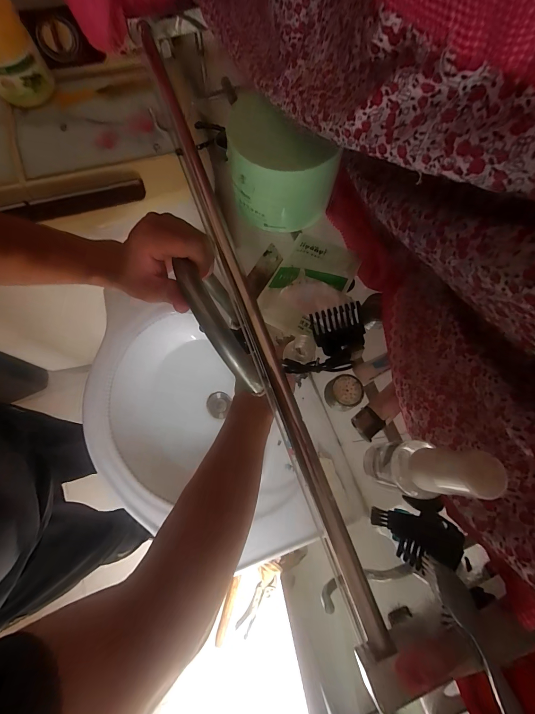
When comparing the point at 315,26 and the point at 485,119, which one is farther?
the point at 315,26

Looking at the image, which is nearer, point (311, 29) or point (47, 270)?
point (311, 29)

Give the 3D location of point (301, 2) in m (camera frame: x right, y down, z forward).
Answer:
(0.020, -0.209, 0.182)

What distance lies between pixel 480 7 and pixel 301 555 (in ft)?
4.630

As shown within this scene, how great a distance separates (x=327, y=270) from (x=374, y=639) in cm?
23.3

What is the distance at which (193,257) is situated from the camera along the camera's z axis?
288 mm

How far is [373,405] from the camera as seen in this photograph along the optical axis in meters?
0.214

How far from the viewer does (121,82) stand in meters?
0.687

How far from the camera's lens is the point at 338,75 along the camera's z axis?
164 millimetres

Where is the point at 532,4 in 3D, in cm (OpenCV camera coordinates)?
(6.7, -8.9, 7.8)

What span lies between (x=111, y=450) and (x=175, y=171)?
0.570 meters

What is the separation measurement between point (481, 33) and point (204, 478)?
35.6 cm

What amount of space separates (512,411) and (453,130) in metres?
0.113

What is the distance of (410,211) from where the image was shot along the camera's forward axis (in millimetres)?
156

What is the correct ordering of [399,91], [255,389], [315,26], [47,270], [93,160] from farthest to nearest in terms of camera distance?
[93,160] > [47,270] > [255,389] > [315,26] > [399,91]

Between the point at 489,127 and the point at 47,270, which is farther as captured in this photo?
the point at 47,270

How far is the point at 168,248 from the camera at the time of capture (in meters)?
0.281

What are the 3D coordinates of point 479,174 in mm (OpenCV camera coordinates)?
(77, -67, 112)

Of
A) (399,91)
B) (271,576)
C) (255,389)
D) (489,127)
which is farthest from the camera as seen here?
(271,576)

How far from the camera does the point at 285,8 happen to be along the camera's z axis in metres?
0.189

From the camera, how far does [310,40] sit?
18.4cm

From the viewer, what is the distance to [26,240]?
0.328 metres

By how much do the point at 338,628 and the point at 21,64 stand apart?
1.882 meters
